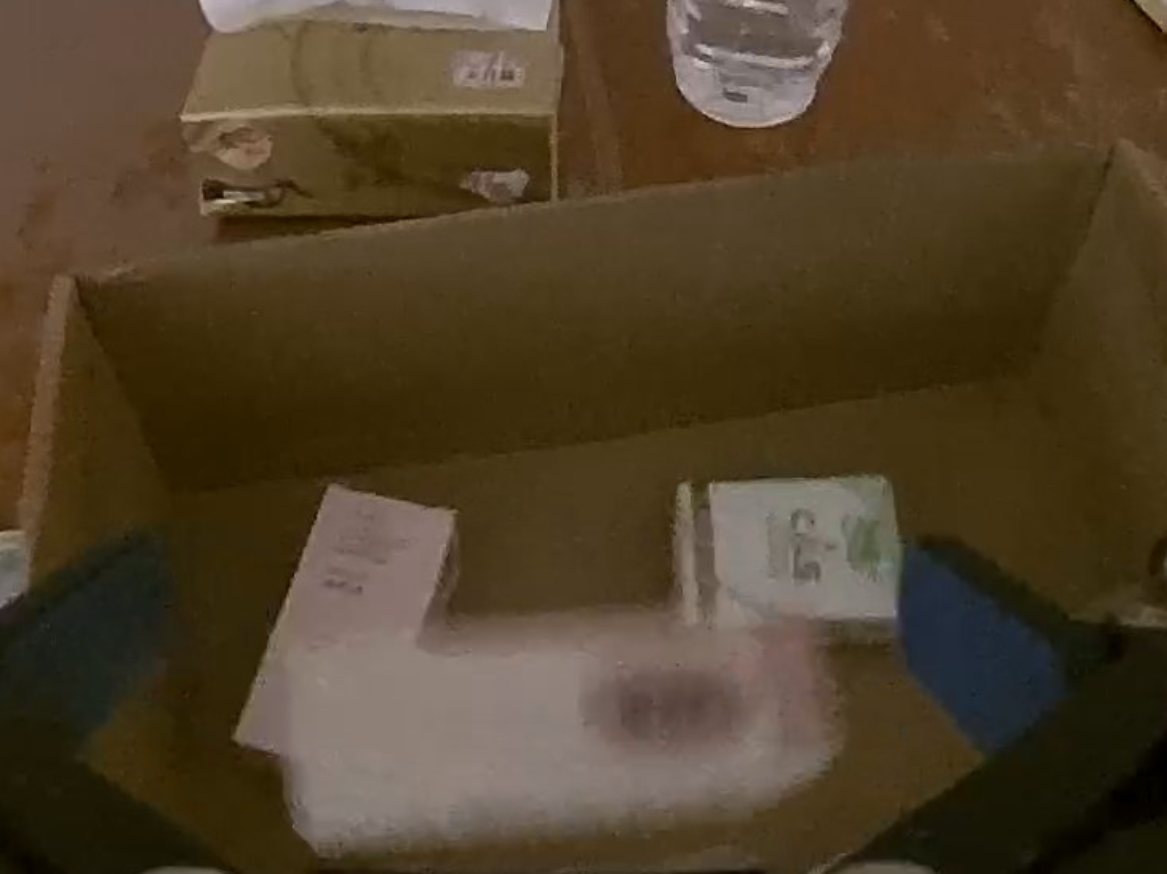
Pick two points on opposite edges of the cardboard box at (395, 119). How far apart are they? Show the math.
True span ≈ 12.9 cm
Edges: (182, 115), (555, 123)
Span in the image = √((555 - 182)² + (123 - 115)²) = 373 px
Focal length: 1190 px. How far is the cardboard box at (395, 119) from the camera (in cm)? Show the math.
Distance = focal length · true span / span in the image = 1190 · 12.9 / 373 = 41.2 cm
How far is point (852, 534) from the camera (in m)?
0.318
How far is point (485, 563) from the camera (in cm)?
33.7
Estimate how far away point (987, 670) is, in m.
0.113
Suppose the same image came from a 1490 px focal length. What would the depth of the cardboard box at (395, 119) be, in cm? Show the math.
Distance = focal length · true span / span in the image = 1490 · 12.9 / 373 = 51.5 cm
